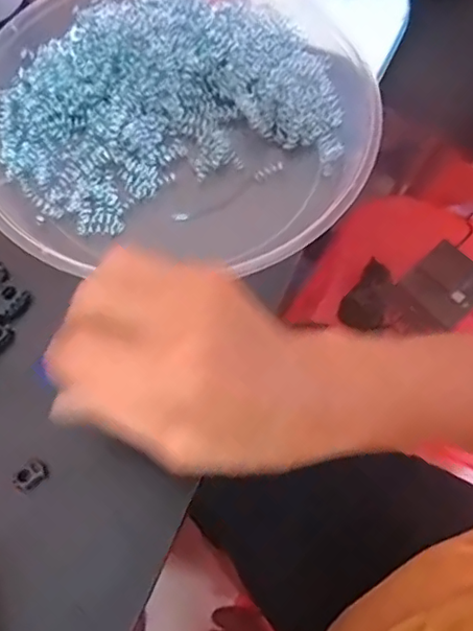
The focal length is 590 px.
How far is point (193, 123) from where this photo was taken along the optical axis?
1.206 ft

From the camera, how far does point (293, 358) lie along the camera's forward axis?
243mm

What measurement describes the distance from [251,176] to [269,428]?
0.19 meters

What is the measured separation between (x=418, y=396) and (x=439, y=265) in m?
0.35

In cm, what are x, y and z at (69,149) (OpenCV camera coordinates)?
(-10.3, -10.2, 36.1)

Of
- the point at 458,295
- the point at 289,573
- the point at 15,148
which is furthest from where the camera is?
the point at 458,295

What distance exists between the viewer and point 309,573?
49.8 cm

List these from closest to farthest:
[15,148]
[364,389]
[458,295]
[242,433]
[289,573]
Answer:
[242,433] < [364,389] < [15,148] < [289,573] < [458,295]

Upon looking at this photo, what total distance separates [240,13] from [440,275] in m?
0.33

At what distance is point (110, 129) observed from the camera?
14.27 inches

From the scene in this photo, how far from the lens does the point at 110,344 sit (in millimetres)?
223

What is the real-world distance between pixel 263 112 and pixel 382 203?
0.36 m

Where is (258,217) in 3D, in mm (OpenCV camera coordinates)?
(14, -60, 367)

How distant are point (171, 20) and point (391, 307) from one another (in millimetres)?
332

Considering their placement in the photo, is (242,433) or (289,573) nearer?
(242,433)

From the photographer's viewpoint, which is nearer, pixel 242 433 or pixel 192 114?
pixel 242 433

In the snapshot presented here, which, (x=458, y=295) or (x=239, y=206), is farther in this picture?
(x=458, y=295)

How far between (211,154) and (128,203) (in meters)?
0.06

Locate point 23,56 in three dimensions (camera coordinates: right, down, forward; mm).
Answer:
(-133, -161, 367)

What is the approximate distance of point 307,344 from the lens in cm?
25.5

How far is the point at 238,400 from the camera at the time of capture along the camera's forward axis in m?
0.22

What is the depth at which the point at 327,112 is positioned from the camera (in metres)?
0.37

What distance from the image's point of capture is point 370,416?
26.0 centimetres
